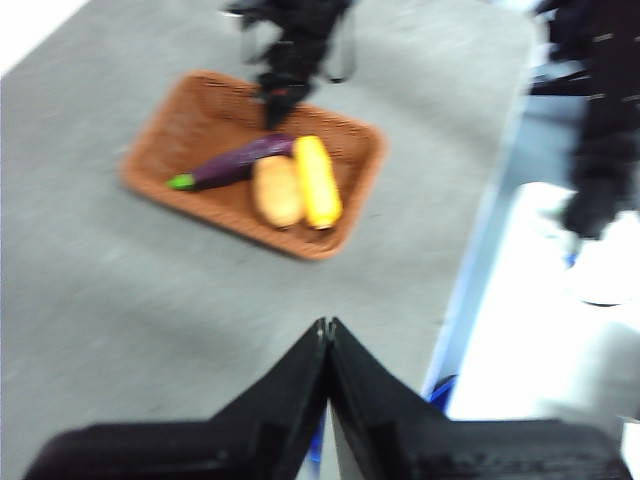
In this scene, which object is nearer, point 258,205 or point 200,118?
point 258,205

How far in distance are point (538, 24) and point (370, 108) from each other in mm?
357

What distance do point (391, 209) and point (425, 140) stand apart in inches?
5.29

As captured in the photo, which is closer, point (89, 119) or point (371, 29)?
point (89, 119)

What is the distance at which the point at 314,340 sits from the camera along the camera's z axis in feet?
0.368

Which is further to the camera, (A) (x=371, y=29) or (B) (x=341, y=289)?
(A) (x=371, y=29)

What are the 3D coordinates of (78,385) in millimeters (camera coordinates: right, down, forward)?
(-270, 157, 496)

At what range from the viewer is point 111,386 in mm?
494

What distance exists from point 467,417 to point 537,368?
0.096 metres

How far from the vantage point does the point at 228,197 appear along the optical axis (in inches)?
23.53

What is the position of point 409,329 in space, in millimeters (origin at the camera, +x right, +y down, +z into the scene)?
(94, 102, 520)

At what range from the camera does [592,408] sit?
1.541 feet

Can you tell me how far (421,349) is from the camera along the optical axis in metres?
0.507

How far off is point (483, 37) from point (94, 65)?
25.65 inches

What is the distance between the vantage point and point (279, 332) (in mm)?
520

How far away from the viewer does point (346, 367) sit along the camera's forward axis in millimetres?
97

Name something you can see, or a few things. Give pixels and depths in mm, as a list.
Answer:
- basket (218, 128): 672 mm

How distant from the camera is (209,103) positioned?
0.650 meters
